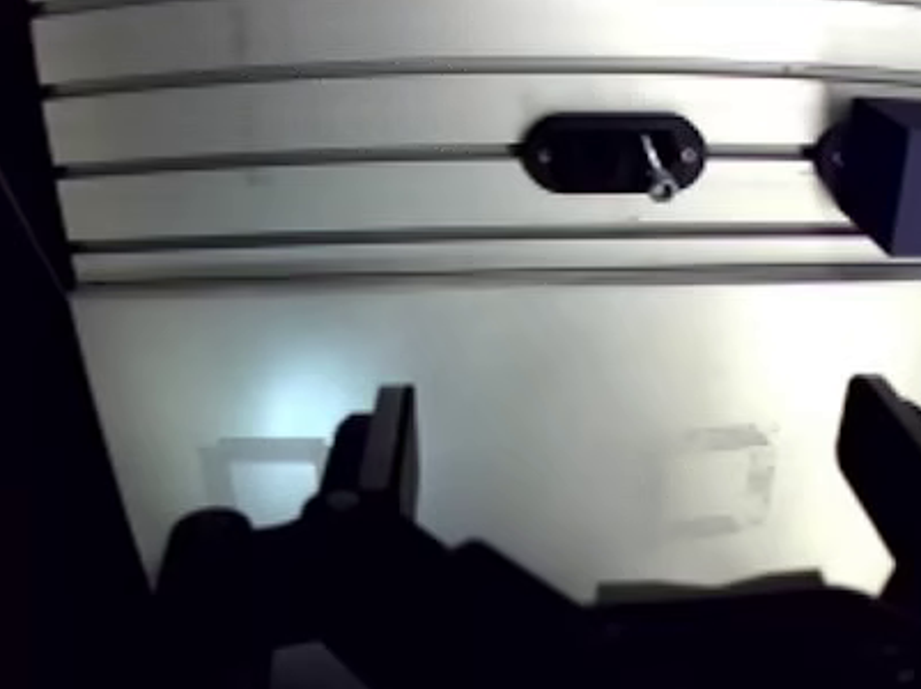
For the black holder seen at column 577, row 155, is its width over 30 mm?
Yes
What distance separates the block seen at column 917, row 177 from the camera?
432 mm
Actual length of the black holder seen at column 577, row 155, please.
109 mm
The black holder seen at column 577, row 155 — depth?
478 mm
